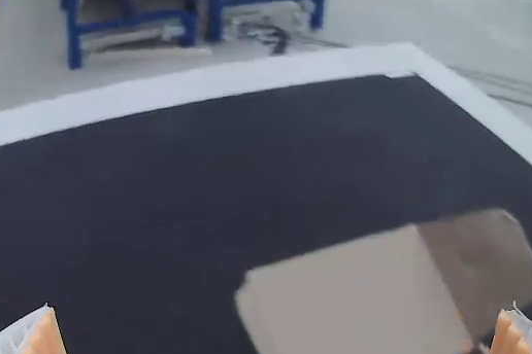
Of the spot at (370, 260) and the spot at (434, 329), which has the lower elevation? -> the spot at (434, 329)
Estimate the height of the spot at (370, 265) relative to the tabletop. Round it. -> 5 inches
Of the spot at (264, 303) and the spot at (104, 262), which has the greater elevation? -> the spot at (264, 303)
